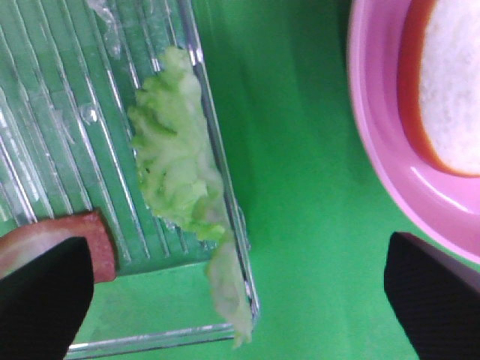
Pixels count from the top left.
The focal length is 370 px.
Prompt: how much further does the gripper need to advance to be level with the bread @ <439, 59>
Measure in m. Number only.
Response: 0.050

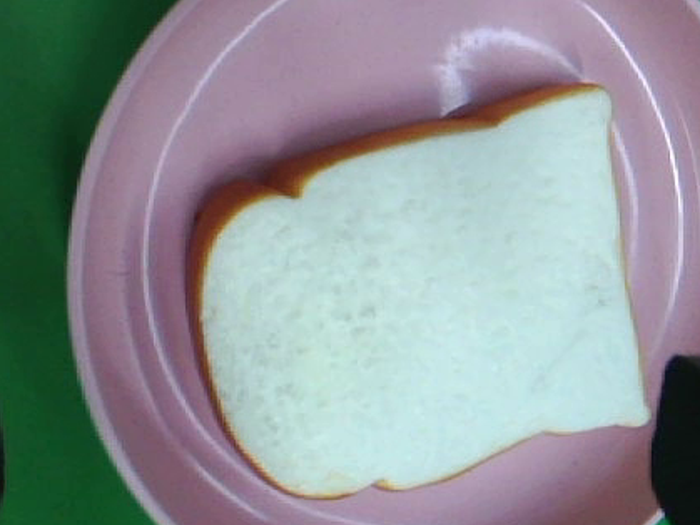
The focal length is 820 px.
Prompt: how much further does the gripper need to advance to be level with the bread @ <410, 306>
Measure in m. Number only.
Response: 0.099

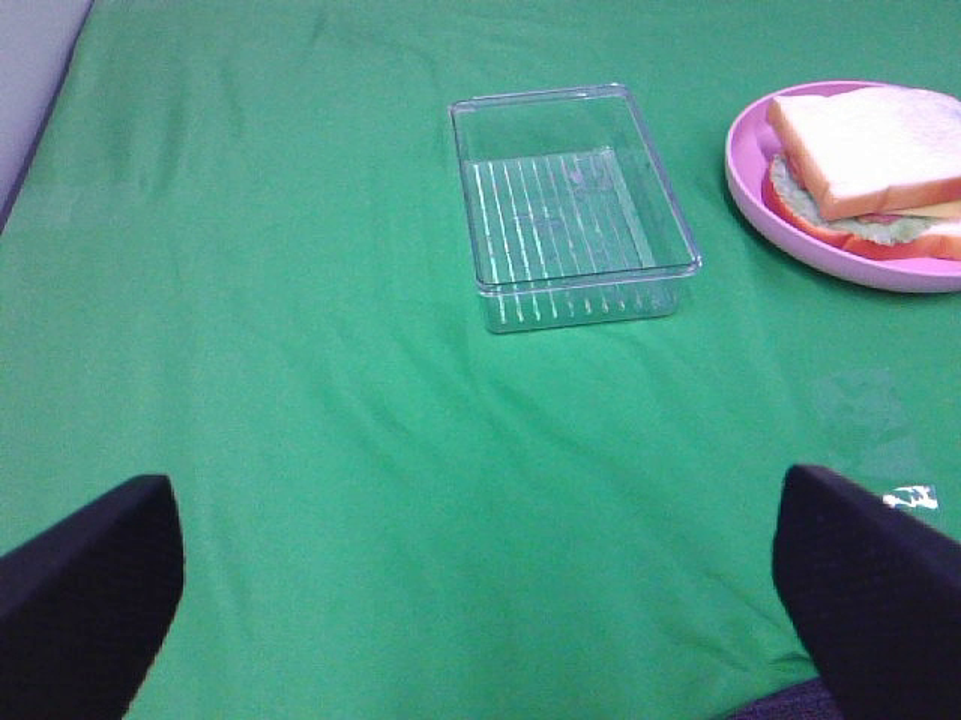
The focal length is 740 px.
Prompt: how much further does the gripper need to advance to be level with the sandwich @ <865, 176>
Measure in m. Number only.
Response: 0.367

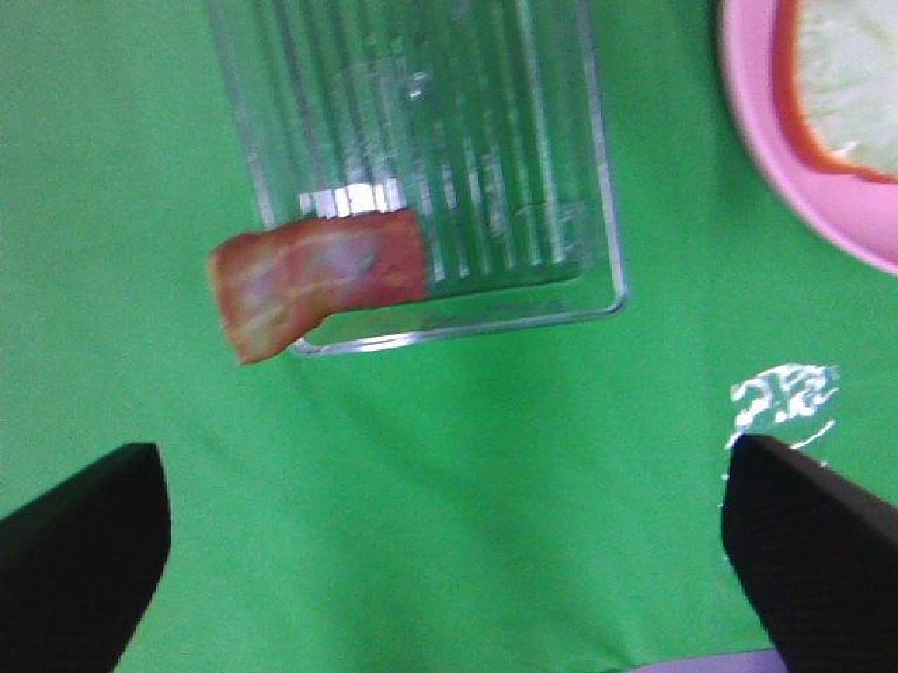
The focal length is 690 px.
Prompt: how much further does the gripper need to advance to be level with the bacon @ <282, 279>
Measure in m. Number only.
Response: 0.160

